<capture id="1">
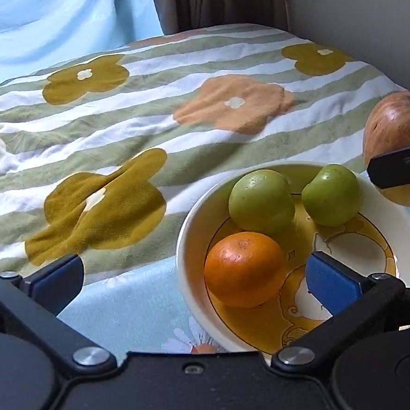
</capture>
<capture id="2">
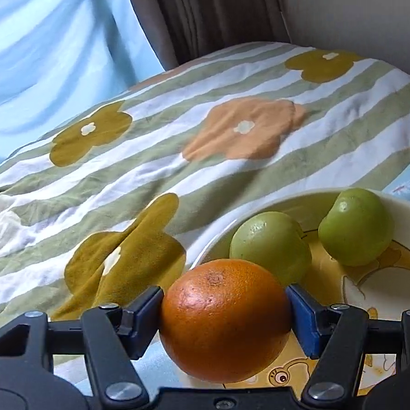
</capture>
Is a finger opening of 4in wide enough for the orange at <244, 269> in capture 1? yes
